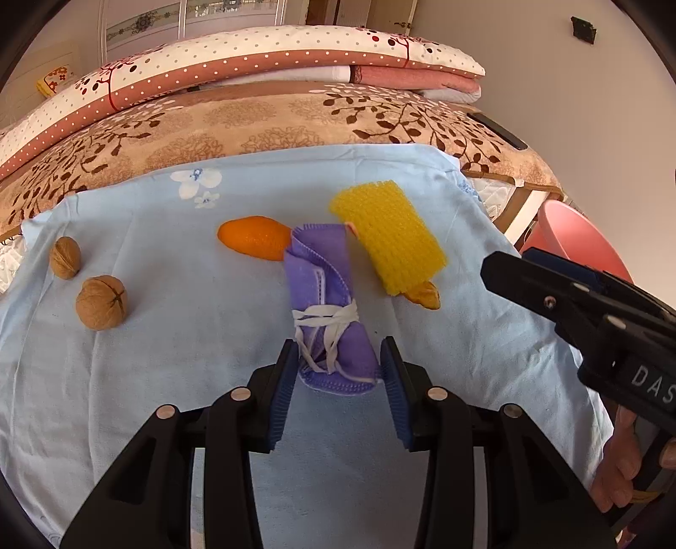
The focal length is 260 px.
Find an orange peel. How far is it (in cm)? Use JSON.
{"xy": [254, 243], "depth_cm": 16.1}
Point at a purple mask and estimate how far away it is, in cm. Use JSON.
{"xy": [330, 304], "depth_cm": 12.6}
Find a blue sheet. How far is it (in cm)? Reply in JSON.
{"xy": [169, 359], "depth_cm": 11.6}
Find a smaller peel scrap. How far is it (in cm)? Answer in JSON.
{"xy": [425, 296], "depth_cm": 15.0}
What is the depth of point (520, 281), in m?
0.088
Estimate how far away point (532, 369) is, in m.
0.141
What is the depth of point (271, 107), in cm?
30.9
